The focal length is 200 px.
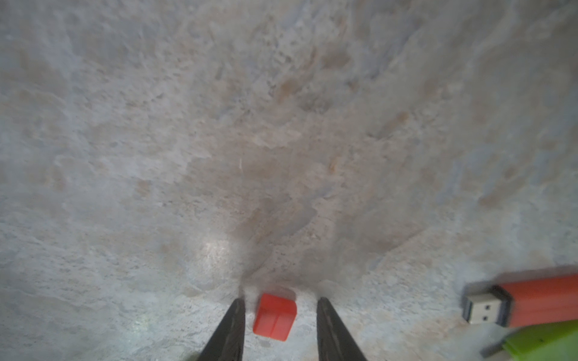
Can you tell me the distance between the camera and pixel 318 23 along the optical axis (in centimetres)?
6.4

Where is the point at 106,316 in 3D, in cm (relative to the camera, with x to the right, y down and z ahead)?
(-8.8, 5.9, 10.3)

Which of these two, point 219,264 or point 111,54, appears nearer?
point 111,54

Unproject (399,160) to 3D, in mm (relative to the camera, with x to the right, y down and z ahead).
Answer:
(45, -11, 77)

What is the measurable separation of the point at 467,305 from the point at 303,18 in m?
0.131

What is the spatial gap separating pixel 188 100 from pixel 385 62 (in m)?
0.068

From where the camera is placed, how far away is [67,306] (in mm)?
101

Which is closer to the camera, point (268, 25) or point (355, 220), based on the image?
point (268, 25)

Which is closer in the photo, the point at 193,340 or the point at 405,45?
the point at 405,45

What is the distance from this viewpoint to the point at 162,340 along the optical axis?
0.107m

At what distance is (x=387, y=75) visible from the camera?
68 mm

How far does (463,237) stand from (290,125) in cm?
8.6

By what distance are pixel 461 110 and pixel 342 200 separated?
0.164 feet

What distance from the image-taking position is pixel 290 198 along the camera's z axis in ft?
0.269

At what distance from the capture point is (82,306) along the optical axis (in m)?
0.101

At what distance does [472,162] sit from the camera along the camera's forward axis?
77 millimetres

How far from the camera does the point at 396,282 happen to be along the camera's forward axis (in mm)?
94
